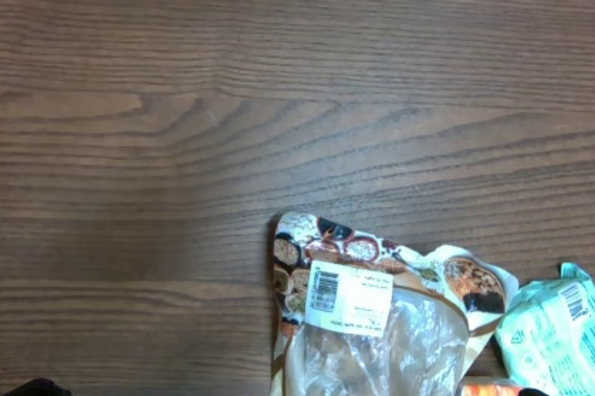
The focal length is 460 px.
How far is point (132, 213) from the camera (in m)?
0.30
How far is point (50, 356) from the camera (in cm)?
30.2
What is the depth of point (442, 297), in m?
0.27
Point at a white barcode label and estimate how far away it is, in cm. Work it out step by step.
Pixel: (350, 291)
Edges: (309, 292), (390, 307)
Size in pixels = sqrt((390 - 309)^2 + (307 - 292)^2) = 82 px
True size: about 4.8 cm
Distance = focal length * true size / size in pixels = 460 * 4.8 / 82 = 26.9 cm
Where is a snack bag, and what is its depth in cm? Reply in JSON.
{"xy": [388, 310], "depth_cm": 27.0}
